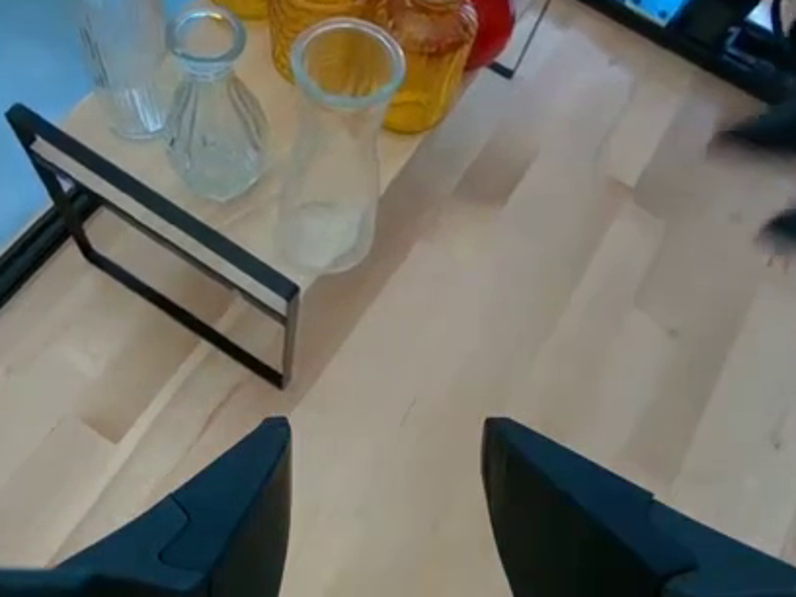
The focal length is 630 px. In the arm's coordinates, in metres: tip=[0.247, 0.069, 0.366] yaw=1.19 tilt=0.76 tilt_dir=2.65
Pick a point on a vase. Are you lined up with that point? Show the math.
Vase: at (346, 53)
Spot straight below the gripper: (289, 565)
Error right in the image: about 0.011 m
Error up in the image: about 0.219 m
Image right, in the arm's axes = (cos(yaw), sin(yaw)) = (cos(1.19), sin(1.19)) = (0.372, 0.928)
Image up, in the arm's axes = (-sin(yaw), cos(yaw)) = (-0.928, 0.372)
Move = error right * image right + error up * image up = 0.011 * (0.372, 0.928) + 0.219 * (-0.928, 0.372) = (-0.199, 0.092) m
Goal = tip + move = (0.247, 0.069) + (-0.199, 0.092) = (0.048, 0.161) m
Distance to move = sqrt((-0.199)^2 + 0.092^2) = 0.219 m
Lined up (within 0.02 m)? 0.219 >= 0.02, so no
